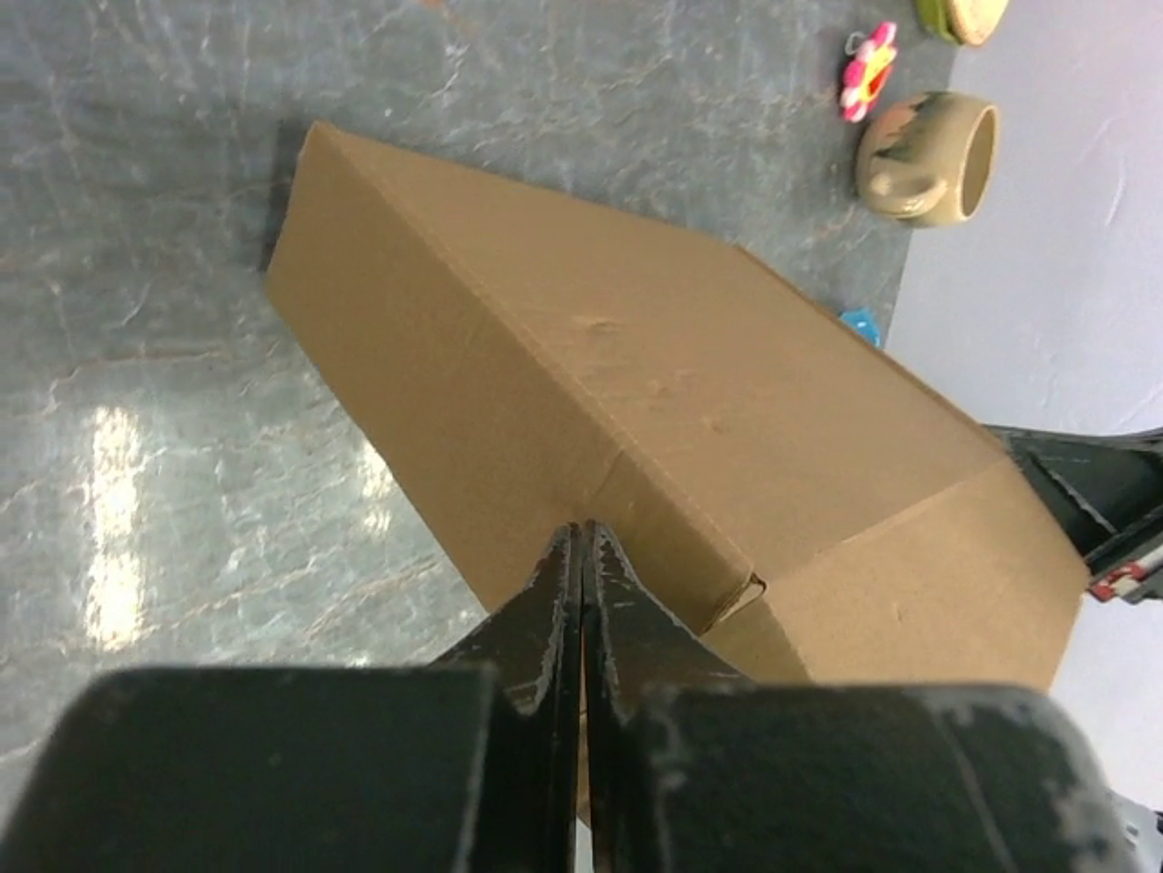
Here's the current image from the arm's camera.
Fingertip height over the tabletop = 15.8cm.
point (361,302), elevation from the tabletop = 6.3cm.
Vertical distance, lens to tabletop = 24.3cm.
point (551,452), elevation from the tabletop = 14.2cm.
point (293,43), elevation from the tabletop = 0.0cm.
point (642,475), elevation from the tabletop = 16.6cm.
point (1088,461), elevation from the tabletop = 22.5cm.
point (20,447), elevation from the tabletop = 0.0cm.
